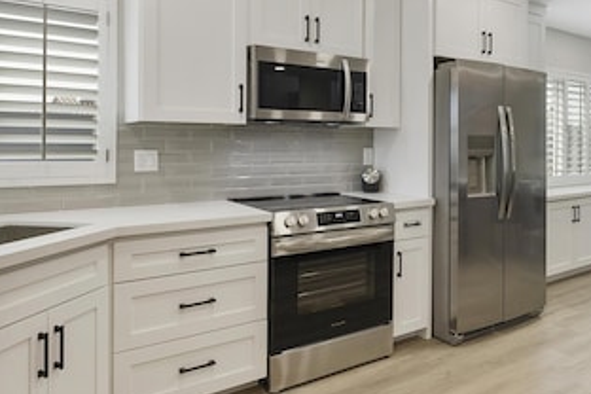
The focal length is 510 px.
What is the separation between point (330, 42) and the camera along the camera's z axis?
10.1 ft

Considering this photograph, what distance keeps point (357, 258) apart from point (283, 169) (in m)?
0.83

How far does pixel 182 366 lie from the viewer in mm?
2604

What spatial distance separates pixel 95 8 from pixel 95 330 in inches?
64.1

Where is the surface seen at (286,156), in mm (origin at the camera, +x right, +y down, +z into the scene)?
(-27, -276, 3412)

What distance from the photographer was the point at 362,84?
3.15 meters

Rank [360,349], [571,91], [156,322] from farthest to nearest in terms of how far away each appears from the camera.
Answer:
[571,91] → [360,349] → [156,322]

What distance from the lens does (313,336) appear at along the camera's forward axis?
2839 millimetres

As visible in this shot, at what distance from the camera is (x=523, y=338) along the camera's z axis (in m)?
3.24

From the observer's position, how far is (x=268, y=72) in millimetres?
2899

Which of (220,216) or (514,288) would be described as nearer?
(220,216)

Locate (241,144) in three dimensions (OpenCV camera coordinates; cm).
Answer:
(-30, -33, 327)

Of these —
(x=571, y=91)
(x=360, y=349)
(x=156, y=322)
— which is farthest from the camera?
(x=571, y=91)

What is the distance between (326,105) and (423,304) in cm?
141

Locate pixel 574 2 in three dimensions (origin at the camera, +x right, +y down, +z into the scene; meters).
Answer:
(2.39, -1.66, 3.84)

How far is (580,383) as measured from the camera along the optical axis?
258cm

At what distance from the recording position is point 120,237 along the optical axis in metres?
2.42

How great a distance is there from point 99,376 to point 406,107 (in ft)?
7.32

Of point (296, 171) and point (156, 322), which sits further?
point (296, 171)

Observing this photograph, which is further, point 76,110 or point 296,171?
point 296,171

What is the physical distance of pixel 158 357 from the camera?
255cm

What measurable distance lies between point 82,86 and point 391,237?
184 centimetres

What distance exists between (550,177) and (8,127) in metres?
4.43
